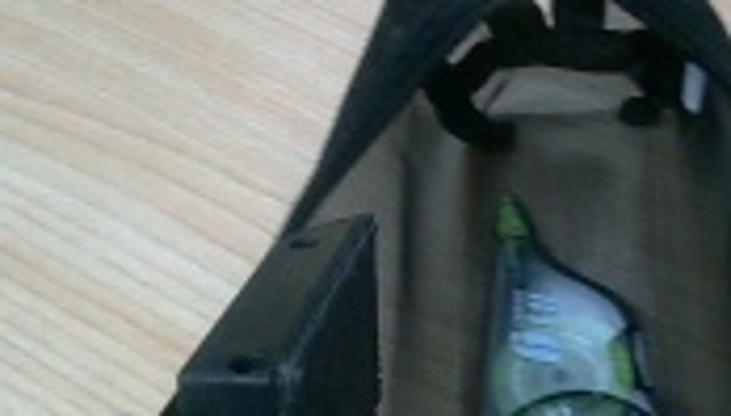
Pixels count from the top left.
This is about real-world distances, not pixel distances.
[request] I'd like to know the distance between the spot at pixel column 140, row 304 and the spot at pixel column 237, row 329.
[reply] 18.3 cm
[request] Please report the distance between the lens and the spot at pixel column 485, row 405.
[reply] 21.0 cm
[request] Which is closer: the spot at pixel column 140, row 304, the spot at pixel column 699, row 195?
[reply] the spot at pixel column 699, row 195
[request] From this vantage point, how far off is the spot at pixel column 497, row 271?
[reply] 22.8 cm
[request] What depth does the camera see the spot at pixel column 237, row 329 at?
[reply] 8.1 cm
